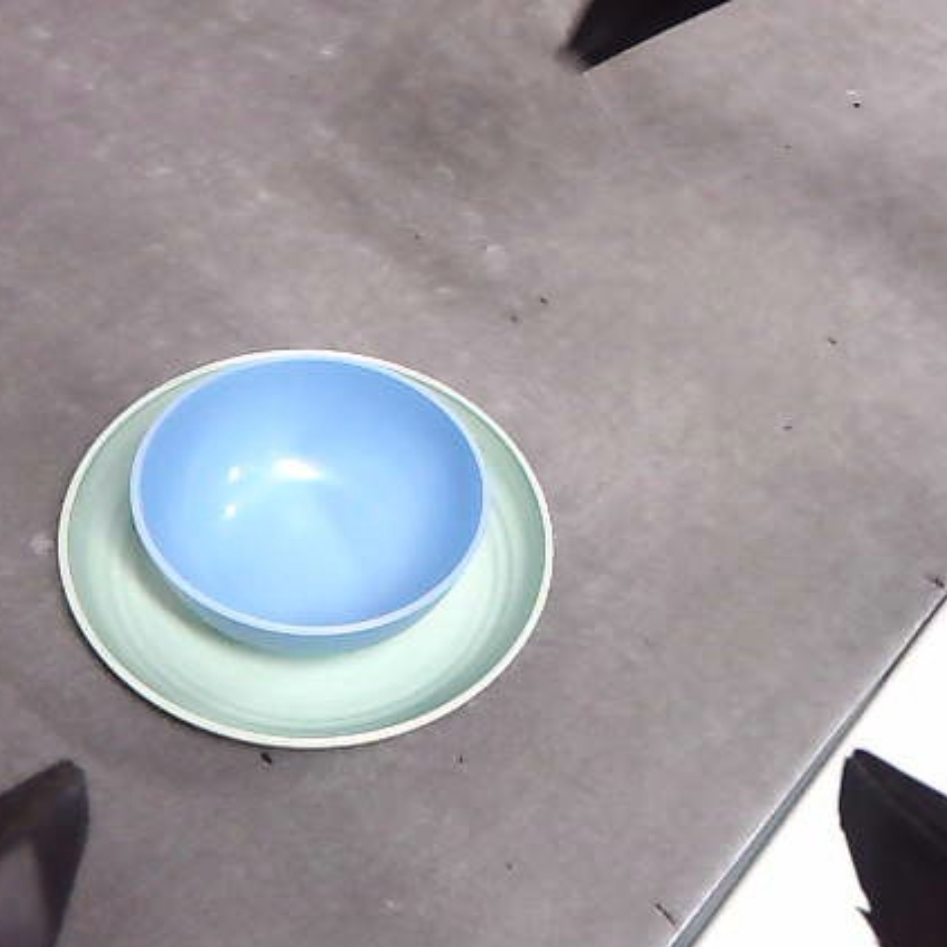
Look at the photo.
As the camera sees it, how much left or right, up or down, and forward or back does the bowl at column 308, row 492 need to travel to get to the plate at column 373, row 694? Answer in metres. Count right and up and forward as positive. (0.034, -0.083, -0.050)
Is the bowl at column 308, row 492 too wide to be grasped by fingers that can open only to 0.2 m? no
